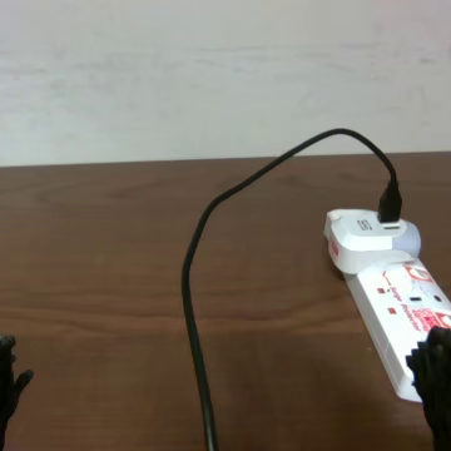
* **the white adapter at (404,305) L-R distance from jaws:** 14 centimeters right
* **the white adapter at (404,305) range from camera:** 30 centimeters
